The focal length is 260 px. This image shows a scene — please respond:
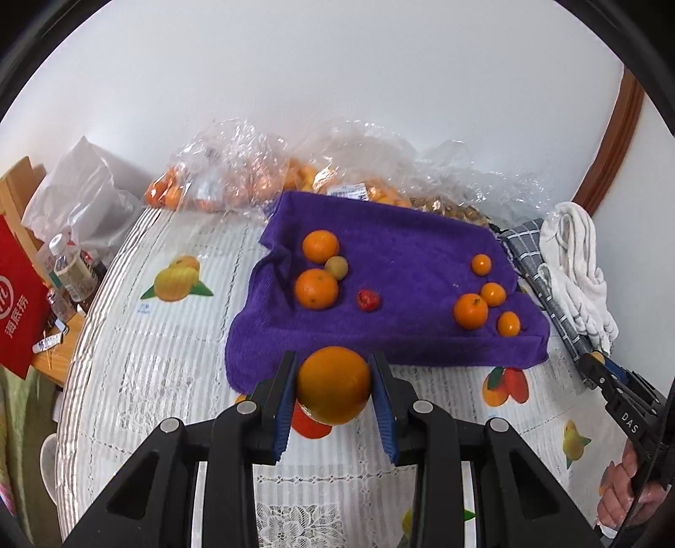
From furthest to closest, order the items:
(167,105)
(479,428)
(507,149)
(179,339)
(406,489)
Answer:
1. (507,149)
2. (167,105)
3. (179,339)
4. (406,489)
5. (479,428)

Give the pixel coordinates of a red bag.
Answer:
(17, 290)

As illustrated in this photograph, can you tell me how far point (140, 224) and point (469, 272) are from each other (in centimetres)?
48.2

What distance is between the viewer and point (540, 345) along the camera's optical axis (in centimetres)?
24.8

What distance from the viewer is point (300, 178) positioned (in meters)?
0.34

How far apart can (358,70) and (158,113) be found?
13.72 inches

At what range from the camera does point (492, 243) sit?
35.3cm

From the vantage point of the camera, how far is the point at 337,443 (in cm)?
18.5

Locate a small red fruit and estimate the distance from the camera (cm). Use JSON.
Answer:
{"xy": [368, 299], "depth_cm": 25.2}

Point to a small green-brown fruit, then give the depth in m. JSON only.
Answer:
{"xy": [336, 267], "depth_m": 0.269}

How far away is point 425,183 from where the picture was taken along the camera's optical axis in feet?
1.23

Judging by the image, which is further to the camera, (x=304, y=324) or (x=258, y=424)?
(x=304, y=324)

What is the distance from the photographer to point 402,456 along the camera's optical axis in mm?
62

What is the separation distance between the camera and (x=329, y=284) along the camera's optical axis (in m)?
0.24

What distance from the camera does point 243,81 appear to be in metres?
0.29

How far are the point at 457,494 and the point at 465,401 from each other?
221 mm

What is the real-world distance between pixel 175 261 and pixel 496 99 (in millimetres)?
568

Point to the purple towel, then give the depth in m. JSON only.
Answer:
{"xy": [405, 248], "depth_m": 0.339}

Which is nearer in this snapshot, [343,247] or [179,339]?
[179,339]

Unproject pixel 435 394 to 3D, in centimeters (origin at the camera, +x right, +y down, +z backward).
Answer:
(9.9, 9.9, -22.4)

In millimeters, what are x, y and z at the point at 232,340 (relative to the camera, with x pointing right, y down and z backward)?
(-84, 39, -201)
